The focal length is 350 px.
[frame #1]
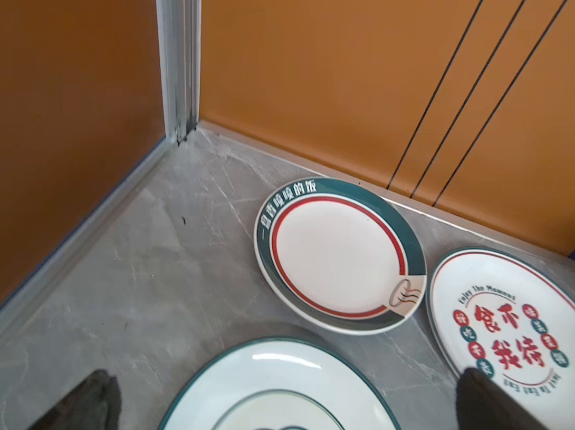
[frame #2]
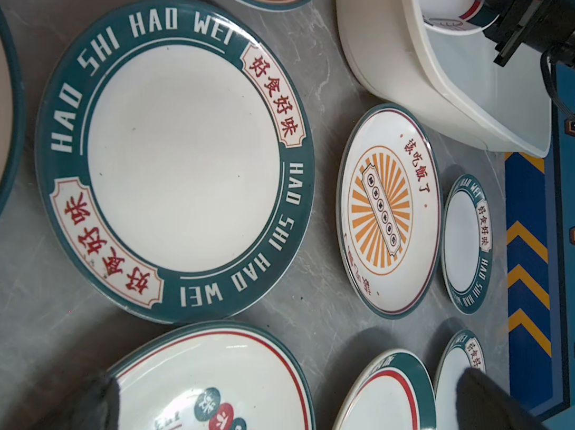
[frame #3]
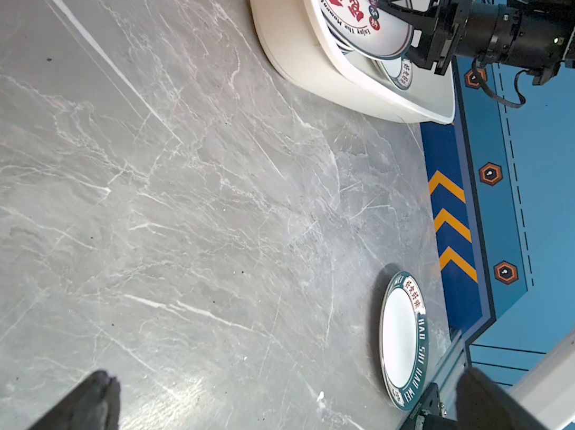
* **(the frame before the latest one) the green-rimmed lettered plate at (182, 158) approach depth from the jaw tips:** 0.15m
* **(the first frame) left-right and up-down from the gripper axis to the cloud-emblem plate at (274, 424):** left by 0.01m, down by 0.21m
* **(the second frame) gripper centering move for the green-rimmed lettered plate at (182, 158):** left by 0.06m, up by 0.00m
